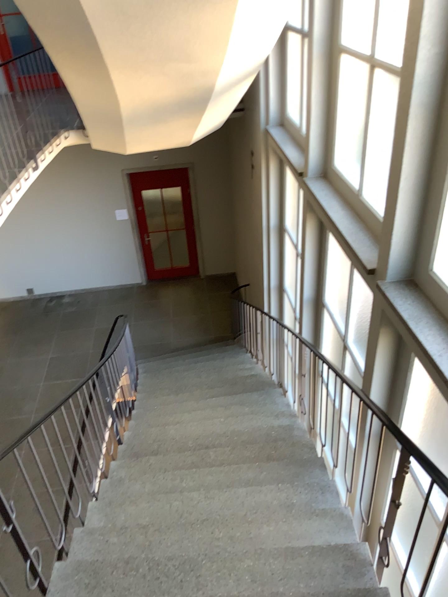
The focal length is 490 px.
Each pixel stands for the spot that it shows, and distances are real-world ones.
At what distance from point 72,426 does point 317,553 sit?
161cm

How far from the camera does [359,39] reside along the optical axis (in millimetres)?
3080

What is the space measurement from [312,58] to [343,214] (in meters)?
1.22

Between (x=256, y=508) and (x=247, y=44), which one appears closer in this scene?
(x=256, y=508)

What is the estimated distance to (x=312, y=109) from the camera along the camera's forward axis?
154 inches

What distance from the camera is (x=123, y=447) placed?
13.5 ft

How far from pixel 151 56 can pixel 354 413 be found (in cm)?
259

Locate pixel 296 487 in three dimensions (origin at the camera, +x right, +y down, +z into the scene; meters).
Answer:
(0.47, 1.26, 3.18)

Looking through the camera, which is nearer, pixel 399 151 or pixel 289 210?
pixel 399 151

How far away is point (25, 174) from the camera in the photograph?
15.0 ft

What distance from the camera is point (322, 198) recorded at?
3.85 meters

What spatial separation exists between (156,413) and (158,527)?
2.02m

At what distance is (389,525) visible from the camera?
7.55 feet

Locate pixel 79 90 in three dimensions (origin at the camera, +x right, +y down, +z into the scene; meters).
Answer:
(-1.13, -1.59, 3.90)

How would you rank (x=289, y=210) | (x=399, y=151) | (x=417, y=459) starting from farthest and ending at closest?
(x=289, y=210)
(x=399, y=151)
(x=417, y=459)

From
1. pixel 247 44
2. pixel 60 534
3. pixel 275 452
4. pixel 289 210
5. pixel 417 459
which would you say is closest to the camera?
pixel 417 459

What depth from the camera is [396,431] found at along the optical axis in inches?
81.1

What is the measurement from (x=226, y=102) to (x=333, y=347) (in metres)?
2.46

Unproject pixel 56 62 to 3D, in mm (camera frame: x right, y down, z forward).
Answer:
(-1138, -1562, 3365)

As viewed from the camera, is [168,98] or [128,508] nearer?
[128,508]

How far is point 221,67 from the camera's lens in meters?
3.45

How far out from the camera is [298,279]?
484 centimetres

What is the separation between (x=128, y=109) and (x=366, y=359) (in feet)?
9.15
